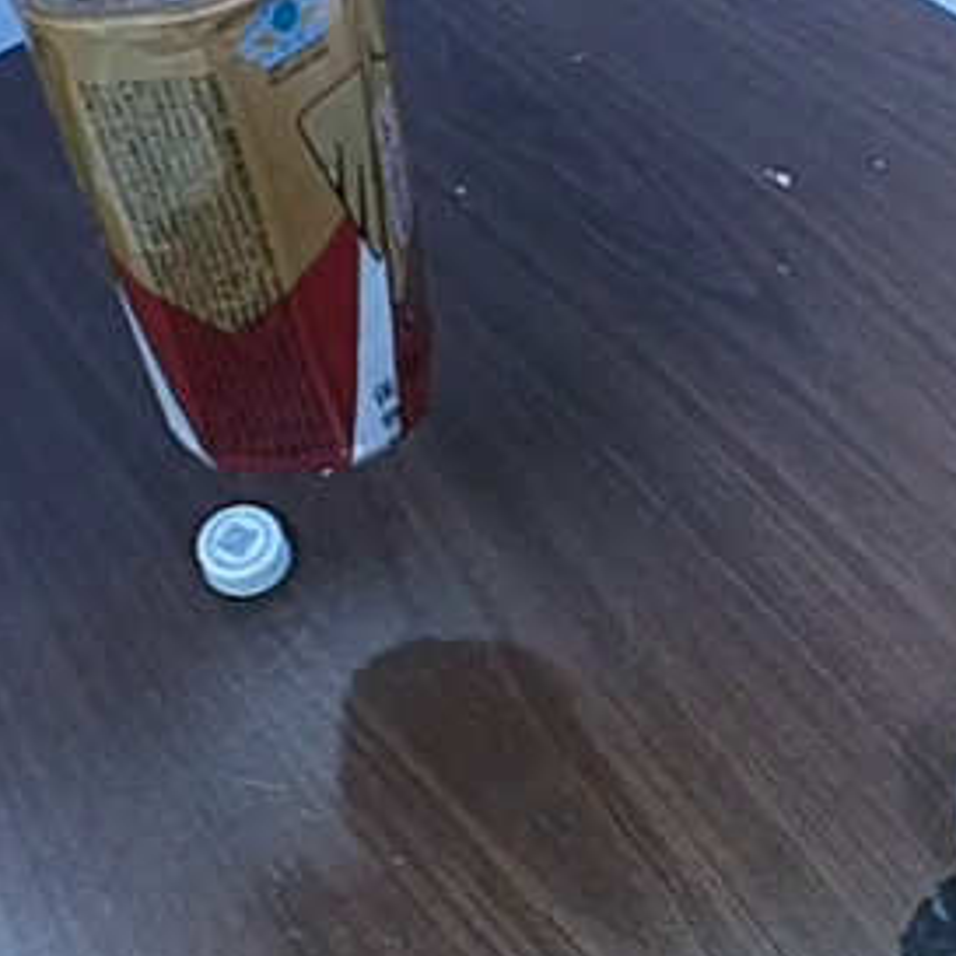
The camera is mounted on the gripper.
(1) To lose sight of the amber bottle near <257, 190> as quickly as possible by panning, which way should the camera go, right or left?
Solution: right
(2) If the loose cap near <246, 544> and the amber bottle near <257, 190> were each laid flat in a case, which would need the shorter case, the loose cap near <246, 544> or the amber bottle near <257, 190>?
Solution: the loose cap
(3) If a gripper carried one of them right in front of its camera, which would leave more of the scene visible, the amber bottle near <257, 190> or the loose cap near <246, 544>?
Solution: the loose cap
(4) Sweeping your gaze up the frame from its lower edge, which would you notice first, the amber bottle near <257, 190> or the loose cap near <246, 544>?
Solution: the loose cap
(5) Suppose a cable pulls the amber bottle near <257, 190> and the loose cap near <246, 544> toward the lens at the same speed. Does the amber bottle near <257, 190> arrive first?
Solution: yes
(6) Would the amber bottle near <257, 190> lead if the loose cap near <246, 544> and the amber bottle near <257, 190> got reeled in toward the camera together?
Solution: yes
